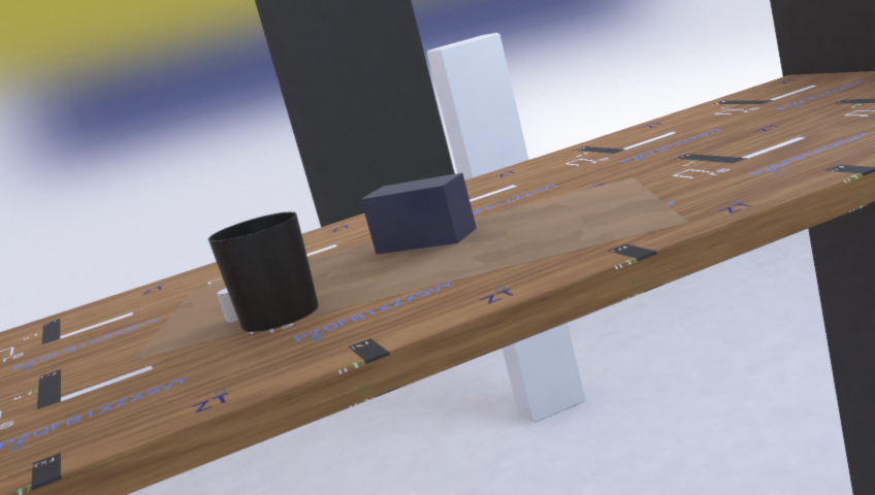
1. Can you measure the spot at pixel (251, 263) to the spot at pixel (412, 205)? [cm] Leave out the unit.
21.4
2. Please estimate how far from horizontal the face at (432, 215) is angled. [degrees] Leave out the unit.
90
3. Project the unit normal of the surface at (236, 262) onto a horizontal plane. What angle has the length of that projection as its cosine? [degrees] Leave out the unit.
3
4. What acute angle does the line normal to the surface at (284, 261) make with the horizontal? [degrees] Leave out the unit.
3
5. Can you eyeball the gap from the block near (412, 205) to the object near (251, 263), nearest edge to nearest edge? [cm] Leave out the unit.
13.1
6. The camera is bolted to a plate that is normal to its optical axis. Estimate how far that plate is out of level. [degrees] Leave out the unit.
77
